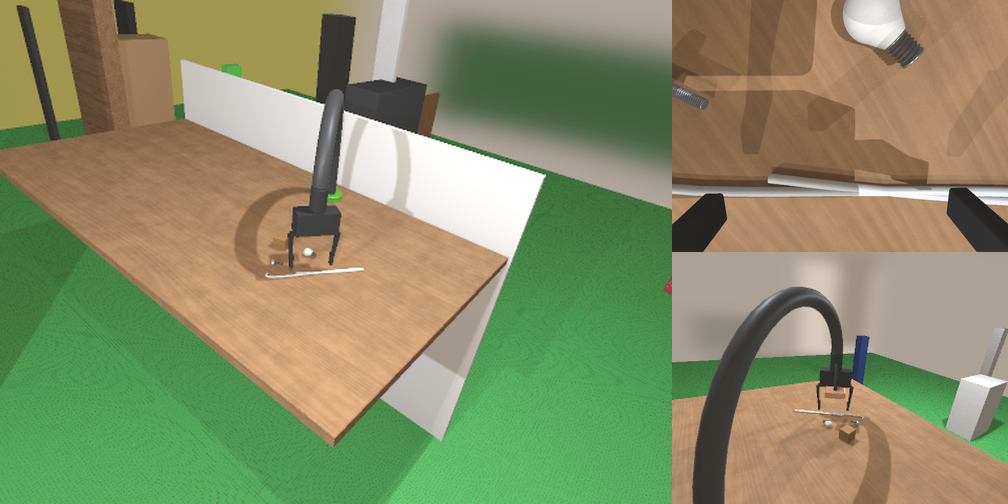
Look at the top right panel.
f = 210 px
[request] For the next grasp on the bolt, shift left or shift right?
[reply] left
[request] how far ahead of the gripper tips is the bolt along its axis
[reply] roughly 0.7 inches
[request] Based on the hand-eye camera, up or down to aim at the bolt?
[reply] up
